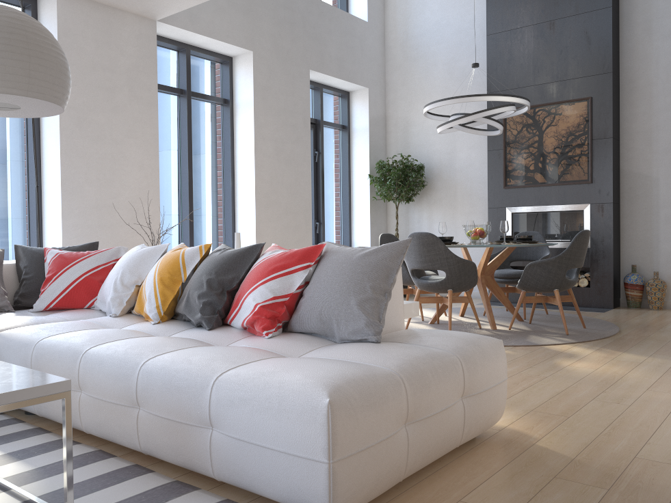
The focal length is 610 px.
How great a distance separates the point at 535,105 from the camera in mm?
7358

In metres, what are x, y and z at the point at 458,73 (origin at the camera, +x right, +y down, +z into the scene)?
(1.69, -2.45, 8.35)

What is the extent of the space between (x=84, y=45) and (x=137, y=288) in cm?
302

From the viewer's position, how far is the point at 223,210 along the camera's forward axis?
23.6 feet

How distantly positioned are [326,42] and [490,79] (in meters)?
2.18

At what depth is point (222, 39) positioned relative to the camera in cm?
658

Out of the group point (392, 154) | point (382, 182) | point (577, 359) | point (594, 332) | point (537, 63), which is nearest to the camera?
point (577, 359)

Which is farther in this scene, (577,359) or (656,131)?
(656,131)

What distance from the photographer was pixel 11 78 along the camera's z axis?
2459 mm

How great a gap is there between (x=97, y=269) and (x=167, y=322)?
1.00 meters

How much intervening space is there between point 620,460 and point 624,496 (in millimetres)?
343

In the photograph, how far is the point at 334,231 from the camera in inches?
350

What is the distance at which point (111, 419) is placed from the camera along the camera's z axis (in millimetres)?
2347

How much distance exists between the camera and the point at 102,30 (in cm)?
546

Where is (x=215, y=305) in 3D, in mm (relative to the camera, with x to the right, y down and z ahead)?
(-572, 258, 2879)

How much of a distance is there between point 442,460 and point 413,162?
270 inches

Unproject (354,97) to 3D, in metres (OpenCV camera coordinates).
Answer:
(0.28, -2.26, 8.89)

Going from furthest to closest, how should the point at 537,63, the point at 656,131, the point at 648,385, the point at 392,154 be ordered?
the point at 392,154, the point at 537,63, the point at 656,131, the point at 648,385

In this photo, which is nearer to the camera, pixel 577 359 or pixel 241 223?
pixel 577 359

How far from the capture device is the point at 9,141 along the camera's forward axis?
17.3 ft

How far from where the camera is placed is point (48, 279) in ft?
12.3

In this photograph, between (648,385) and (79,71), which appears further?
(79,71)

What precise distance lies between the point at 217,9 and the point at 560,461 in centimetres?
582
